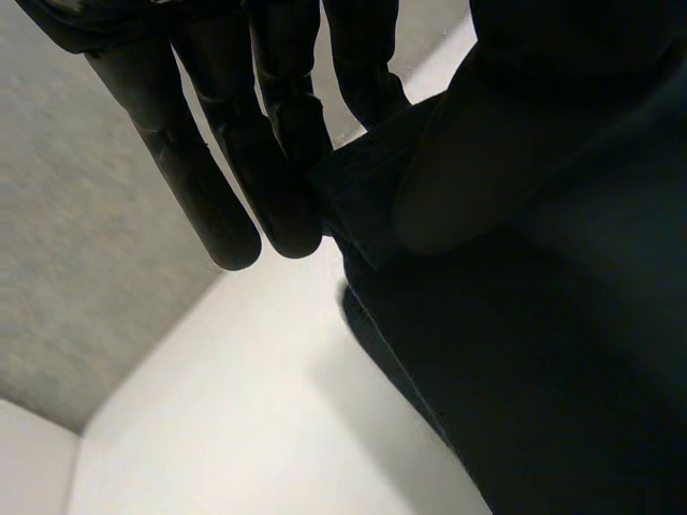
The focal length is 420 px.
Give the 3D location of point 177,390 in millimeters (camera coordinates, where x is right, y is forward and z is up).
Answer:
(-212, 534, -164)

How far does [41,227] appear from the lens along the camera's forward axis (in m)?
0.564

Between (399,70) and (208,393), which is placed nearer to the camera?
(208,393)

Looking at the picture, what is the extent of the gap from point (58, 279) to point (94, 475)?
0.267m

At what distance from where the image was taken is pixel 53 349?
0.603 meters

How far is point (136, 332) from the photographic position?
25.50 inches

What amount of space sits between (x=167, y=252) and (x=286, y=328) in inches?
11.32

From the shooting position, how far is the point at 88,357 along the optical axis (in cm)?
62.6

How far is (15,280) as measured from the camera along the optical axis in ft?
1.854

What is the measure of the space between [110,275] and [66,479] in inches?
10.74

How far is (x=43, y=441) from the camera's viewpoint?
57.0 cm

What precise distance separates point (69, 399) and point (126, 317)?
0.489 ft

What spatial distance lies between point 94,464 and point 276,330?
311 mm

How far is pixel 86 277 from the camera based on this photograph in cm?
60.1

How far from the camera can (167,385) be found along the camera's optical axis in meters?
0.556

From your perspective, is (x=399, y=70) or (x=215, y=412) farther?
(x=399, y=70)

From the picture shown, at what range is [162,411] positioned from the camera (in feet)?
1.704

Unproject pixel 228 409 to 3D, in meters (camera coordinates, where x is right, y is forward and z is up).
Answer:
(-0.122, 0.439, -0.155)

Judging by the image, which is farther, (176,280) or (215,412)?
(176,280)

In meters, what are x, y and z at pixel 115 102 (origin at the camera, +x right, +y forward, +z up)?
(-0.312, 0.569, 0.216)

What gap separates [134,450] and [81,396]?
0.207 metres
